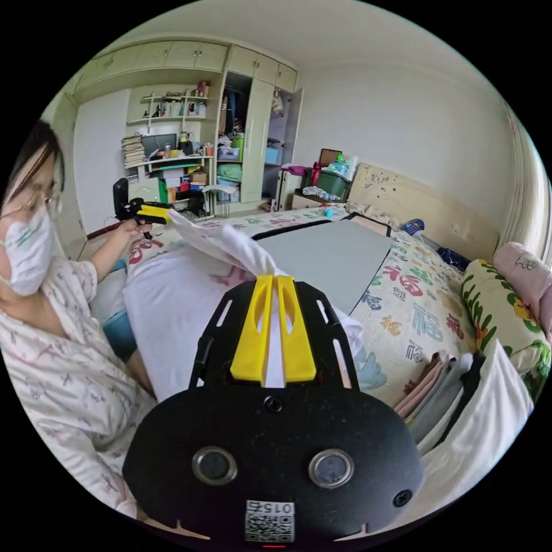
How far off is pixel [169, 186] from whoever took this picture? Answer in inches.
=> 79.2 in
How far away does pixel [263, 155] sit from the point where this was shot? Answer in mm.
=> 2427 mm
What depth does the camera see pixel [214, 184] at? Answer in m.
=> 2.258 m
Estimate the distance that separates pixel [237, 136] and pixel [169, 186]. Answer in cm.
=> 138.4 cm
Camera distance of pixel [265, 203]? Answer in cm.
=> 305.5 cm
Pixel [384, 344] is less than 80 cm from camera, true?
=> Yes
